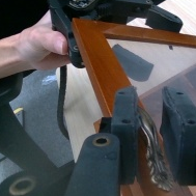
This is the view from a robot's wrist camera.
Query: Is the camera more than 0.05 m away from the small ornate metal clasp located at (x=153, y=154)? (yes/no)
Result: yes
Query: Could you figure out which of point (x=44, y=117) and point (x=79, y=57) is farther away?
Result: point (x=44, y=117)
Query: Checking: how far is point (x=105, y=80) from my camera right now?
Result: 0.154 m
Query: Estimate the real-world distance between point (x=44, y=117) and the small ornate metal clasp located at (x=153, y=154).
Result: 1.737 m
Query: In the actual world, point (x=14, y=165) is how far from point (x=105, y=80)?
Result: 1.616 m
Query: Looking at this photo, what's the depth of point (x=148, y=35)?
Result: 0.222 m
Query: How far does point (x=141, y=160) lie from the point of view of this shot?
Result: 0.095 m
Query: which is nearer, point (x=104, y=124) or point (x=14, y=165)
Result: point (x=104, y=124)
